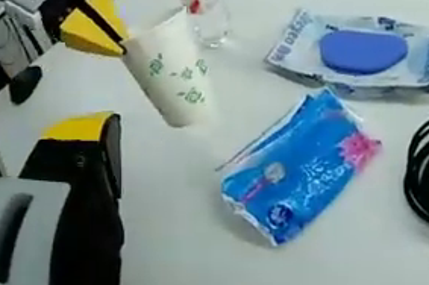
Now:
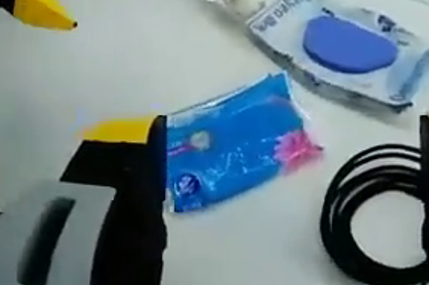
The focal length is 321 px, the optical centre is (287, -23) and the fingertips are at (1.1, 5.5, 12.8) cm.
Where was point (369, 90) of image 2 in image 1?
[398, 81]
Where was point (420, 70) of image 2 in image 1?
out of view
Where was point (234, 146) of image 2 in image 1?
[305, 166]
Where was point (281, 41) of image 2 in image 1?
[302, 64]
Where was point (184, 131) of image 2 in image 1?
[259, 169]
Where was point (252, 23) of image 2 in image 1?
[268, 56]
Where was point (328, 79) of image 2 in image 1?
[360, 83]
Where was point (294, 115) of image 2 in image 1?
[347, 121]
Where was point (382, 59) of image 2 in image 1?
[397, 53]
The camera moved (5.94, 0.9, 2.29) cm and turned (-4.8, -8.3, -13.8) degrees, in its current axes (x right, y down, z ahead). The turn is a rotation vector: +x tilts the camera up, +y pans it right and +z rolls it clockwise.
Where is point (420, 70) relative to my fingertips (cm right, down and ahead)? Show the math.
Same point in image 1: out of view, so can't triangulate
Depth by eye: about 28.7 cm
Right of the camera: about 13.0 cm
Down from the camera: about 9.2 cm
From the fingertips = (right, down, depth) - fingertips = (13.0, 9.2, 28.7) - (1.1, 5.5, 12.8) = (11.9, 3.7, 15.9) cm
Between the fingers? no
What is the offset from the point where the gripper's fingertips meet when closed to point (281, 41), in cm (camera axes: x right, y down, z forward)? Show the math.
Same point in image 1: (302, 64)
Lens distortion: small
Corrected for the turn = (302, 64) rotated by (4.8, 8.3, 13.8) degrees = (330, 43)
Parallax in x = 330 - 281 = 49 px
Pixels from centre = 330 - 287 = 43 px
Depth = (focal length * move right - pixels from centre * move ahead) / parallax = (321 * 5.94 - 43 * 2.29) / 49 = (1906.74 - 98.47) / 49 = 1808.27 / 49 = 36.9 cm
Right of the camera: about -0.8 cm
Down from the camera: about 7.5 cm
From the fingertips = (right, down, depth) - fingertips = (-0.8, 7.5, 36.9) - (1.1, 5.5, 12.8) = (-1.9, 2.0, 24.1) cm
Between the fingers? no
